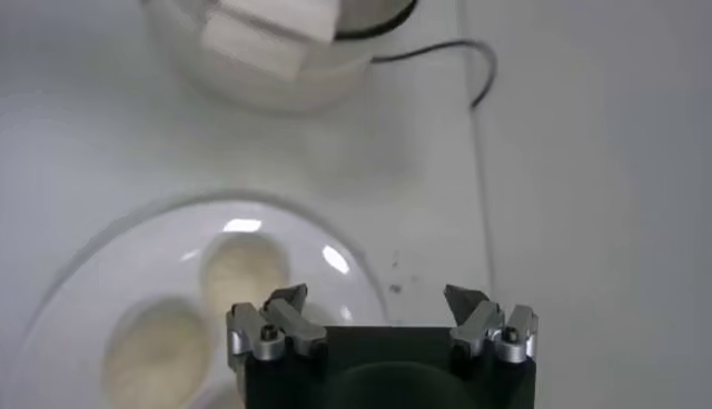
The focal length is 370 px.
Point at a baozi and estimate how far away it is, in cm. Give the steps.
Position in the image: (244, 275)
Opposite edges: (200, 281), (286, 255)
Apparent size = √((286 − 200)² + (281 − 255)²) = 90 px
Physical size ≈ 8.5 cm
Depth = focal length × physical size ÷ apparent size = 370 × 8.5 ÷ 90 = 34.9 cm
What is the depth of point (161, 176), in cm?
36.7
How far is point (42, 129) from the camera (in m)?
0.339
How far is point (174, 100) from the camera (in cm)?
39.3
